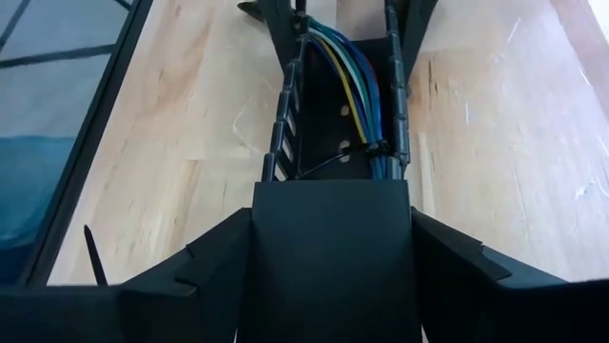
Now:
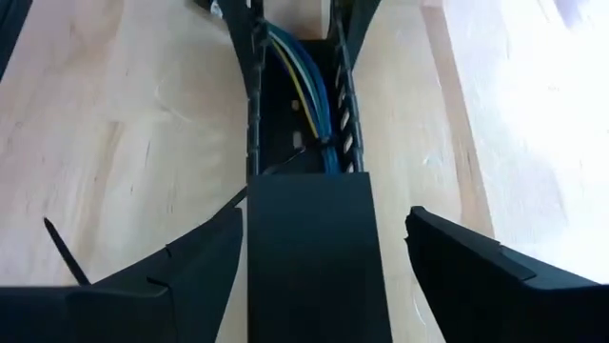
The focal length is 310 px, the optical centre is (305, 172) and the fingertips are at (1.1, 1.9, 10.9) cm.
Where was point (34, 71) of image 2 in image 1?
[129, 118]
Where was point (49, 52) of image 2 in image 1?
[141, 99]
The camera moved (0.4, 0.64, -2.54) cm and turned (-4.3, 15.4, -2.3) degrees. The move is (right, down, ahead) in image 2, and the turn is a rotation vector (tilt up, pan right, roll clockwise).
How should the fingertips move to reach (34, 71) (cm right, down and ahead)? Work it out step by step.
In image 1: (129, 118)
Lens distortion: small
Corrected for the turn = (129, 118) rotated by (4.3, -15.4, 2.3) degrees = (-7, 67)
Shift in x = -7 - 34 = -41 px
Pixels from centre = -7 - 305 = -312 px
Depth = (focal length * move right - pixels from centre * move ahead) / shift = (310 * 0.4 - (-312) * (-2.54)) / (-41) = (124 - 792.48) / (-41) = -668.48 / (-41) = 16.3 cm
Right of the camera ~ -14.4 cm
Down from the camera ~ -5.3 cm
Offset = (right, down, depth) - fingertips = (-14.4, -5.3, 16.3) - (1.1, 1.9, 10.9) = (-15.5, -7.2, 5.4) cm
Between the fingers? no
